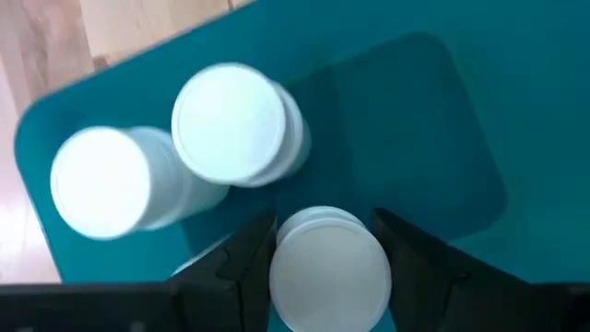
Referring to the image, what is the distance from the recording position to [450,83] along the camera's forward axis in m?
0.147

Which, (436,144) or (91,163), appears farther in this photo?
(436,144)

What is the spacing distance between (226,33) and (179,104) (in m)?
0.032

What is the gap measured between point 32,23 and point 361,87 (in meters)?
0.193

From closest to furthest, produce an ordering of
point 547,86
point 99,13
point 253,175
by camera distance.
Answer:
point 253,175, point 547,86, point 99,13

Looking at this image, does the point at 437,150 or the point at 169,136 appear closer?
the point at 169,136

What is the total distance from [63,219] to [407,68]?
0.159 metres

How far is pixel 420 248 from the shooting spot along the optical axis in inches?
2.90

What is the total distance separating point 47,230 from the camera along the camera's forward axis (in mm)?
99

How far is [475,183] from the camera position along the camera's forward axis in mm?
147

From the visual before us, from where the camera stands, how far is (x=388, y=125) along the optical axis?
151 millimetres

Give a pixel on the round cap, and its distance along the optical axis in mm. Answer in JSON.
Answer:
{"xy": [281, 278], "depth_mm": 85}

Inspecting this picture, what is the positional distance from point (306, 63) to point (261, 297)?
0.379ft

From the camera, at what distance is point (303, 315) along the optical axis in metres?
0.085

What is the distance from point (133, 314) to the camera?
0.035 m

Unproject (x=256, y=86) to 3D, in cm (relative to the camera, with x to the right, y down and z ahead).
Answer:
(-1.2, -2.3, 8.4)

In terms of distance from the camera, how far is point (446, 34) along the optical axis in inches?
5.76

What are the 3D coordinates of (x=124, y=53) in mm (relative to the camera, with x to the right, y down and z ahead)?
(-97, -65, 166)
